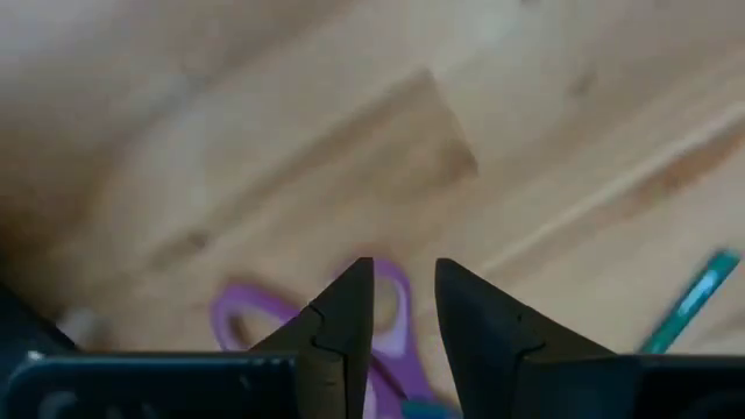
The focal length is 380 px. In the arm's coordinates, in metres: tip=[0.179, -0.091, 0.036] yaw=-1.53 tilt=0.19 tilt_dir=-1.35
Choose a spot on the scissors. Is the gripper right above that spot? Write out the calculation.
Scissors: at (390, 307)
Where the gripper would land: (380, 228)
Offset right in the picture ~ 0.004 m
Offset up in the picture ~ -0.037 m
Picture right, in the arm's axes = (cos(yaw), sin(yaw)) = (cos(-1.53), sin(-1.53)) = (0.041, -0.999)
Picture up, in the arm's axes = (-sin(yaw), cos(yaw)) = (0.999, 0.041)
Move = offset right * picture right + offset up * picture up = 0.004 * (0.041, -0.999) + (-0.037) * (0.999, 0.041) = (-0.037, -0.006) m
Target = tip + move = (0.179, -0.091) + (-0.037, -0.006) = (0.142, -0.097) m
Length of the move = sqrt((-0.037)**2 + (-0.006)**2) = 0.037 m
Lined up (within 0.02 m)? 0.037 >= 0.02, so no
